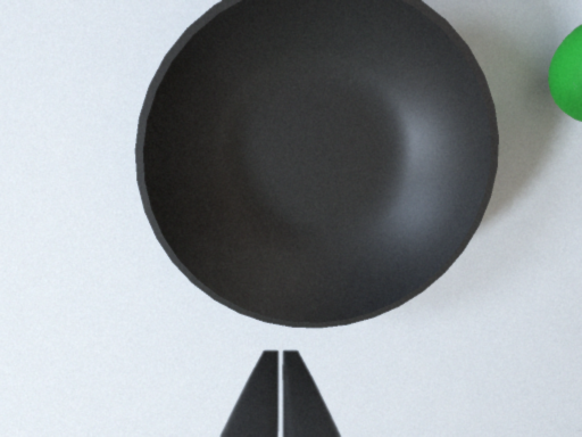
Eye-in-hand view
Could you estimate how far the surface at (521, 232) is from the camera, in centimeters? approx. 22.5 cm
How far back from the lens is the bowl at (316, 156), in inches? approx. 8.0 in
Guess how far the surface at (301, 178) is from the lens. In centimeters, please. approx. 20.7 cm
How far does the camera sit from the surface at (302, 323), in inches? approx. 7.8 in
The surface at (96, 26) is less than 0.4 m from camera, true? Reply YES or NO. YES
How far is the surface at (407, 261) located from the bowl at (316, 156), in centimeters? approx. 6.2 cm
